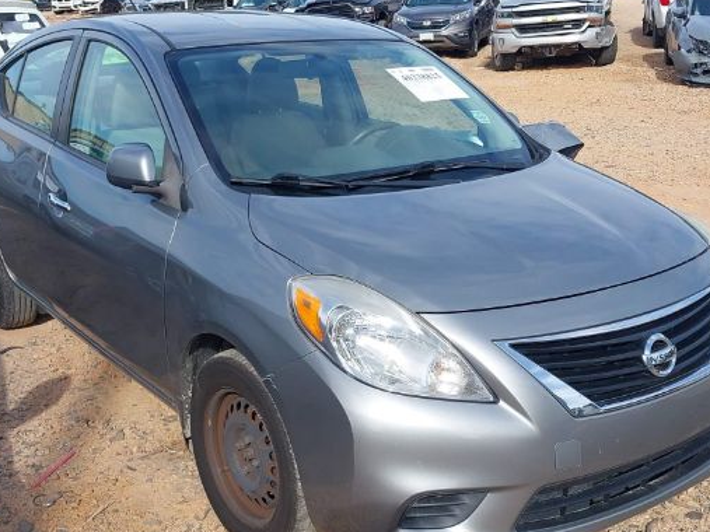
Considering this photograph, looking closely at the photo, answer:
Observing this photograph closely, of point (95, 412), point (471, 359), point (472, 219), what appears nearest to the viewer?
point (471, 359)

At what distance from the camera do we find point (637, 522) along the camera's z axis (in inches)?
145

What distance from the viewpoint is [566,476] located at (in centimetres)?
290

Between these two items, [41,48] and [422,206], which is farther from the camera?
[41,48]

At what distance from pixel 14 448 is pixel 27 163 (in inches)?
52.7

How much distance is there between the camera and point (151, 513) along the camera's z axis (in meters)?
3.85

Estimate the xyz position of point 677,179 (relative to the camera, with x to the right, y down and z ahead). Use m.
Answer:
(2.89, -0.77, 9.11)

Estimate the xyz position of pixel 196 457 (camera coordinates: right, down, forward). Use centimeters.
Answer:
(-57, 69, 362)

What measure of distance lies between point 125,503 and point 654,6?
19712mm

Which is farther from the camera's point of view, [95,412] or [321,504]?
[95,412]

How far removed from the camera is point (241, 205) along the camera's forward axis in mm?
3478

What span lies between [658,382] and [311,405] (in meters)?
1.06

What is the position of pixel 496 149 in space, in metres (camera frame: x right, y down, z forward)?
(0.59, -0.49, 4.27)

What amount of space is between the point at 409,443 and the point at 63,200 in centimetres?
222

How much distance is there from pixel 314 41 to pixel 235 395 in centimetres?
177

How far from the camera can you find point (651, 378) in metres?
3.05

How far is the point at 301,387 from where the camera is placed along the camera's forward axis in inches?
117

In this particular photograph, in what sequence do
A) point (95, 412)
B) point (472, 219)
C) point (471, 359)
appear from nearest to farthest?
1. point (471, 359)
2. point (472, 219)
3. point (95, 412)

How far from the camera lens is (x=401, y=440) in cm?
283

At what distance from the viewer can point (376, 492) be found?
2.87 metres

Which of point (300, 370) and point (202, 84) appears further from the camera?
point (202, 84)

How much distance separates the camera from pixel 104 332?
14.0ft

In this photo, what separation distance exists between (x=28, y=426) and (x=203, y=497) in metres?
1.20
